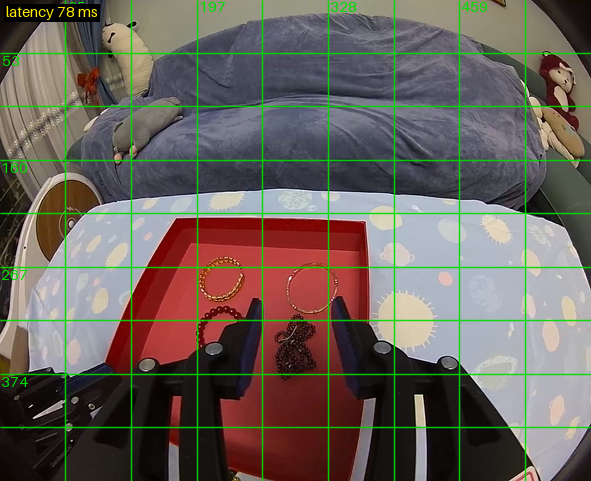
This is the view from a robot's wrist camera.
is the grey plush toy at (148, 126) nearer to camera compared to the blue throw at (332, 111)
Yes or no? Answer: No
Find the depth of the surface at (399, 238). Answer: Approx. 10.7 in
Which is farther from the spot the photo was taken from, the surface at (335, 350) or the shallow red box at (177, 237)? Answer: The shallow red box at (177, 237)
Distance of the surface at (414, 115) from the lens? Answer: Approx. 26.4 in
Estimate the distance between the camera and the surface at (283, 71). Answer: Approx. 33.2 in
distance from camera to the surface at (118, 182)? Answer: Approx. 33.1 in
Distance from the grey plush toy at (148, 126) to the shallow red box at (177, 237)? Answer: Approx. 37.6 in
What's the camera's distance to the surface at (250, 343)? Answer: Approx. 3.4 in
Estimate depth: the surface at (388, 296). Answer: Approx. 8.8 in
